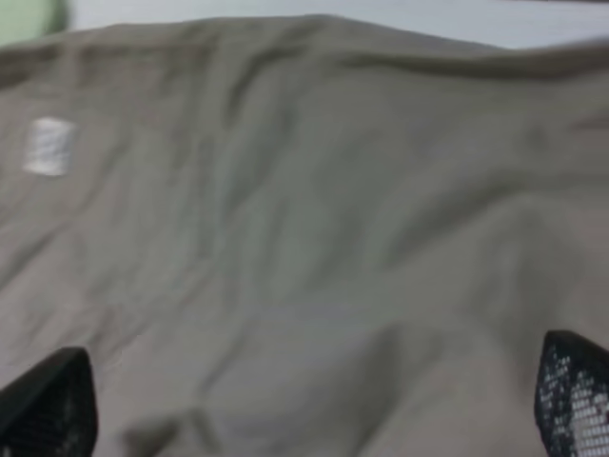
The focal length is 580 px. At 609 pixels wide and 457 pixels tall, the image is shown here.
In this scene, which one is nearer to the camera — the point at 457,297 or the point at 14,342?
the point at 457,297

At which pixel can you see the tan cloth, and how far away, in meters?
(285, 191), 0.273 meters

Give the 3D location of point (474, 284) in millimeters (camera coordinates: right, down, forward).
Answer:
(64, 21, 223)

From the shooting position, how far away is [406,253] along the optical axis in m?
0.239

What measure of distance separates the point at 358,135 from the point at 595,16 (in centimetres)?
10.8

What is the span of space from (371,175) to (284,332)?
79 mm

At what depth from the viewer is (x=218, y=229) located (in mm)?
289

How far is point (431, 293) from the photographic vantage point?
9.08 inches

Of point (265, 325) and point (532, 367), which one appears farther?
point (265, 325)

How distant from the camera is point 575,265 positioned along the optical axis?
21.0 cm

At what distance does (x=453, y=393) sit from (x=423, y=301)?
0.036m

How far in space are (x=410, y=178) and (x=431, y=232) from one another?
2.6 centimetres

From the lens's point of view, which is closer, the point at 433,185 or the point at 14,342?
the point at 433,185

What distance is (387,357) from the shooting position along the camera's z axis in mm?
233

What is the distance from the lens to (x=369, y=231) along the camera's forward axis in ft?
0.817

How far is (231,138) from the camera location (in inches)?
11.67

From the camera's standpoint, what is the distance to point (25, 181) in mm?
379

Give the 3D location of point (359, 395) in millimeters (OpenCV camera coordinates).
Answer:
(21, 67, 235)
